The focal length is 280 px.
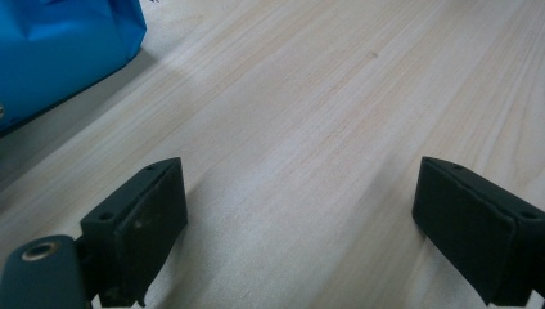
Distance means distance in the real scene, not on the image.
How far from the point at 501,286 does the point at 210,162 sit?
0.09 metres

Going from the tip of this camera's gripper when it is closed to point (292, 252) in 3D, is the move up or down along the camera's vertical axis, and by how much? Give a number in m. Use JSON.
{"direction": "down", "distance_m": 0.026}

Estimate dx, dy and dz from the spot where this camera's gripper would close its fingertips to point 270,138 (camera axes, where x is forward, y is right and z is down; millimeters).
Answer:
(3, -10, -14)

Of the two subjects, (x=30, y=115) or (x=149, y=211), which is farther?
(x=30, y=115)

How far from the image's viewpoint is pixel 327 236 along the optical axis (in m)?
0.10

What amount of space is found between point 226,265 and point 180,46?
0.358ft

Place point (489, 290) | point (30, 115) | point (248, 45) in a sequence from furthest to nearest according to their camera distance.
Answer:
point (248, 45) > point (30, 115) > point (489, 290)

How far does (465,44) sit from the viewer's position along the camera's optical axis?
0.474 ft

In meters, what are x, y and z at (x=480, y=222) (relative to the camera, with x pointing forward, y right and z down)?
(0.065, 0.049, 0.016)

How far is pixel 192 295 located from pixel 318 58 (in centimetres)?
11.6

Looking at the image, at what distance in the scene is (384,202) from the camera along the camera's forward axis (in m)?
0.10

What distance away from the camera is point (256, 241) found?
9.7 cm

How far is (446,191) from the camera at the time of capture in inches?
2.97

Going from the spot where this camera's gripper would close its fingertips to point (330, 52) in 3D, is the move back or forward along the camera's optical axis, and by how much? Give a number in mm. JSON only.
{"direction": "forward", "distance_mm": 28}

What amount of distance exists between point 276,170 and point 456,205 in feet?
0.20

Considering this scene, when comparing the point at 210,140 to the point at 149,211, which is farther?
the point at 210,140

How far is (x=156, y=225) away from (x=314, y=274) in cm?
5.3

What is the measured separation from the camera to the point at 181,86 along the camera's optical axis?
13.0cm

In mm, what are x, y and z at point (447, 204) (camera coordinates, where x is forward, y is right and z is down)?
(75, 48, 13)

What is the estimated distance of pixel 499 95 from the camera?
12.8 centimetres

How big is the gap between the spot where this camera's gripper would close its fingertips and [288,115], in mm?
26

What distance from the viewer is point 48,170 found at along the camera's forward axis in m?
0.11

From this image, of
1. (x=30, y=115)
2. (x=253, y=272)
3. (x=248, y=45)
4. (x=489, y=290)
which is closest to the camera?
(x=489, y=290)

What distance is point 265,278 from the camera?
92mm

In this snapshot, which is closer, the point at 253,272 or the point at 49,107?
the point at 253,272

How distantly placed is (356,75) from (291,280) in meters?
0.10

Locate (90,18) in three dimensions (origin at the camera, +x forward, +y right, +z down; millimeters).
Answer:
(110, -73, -54)
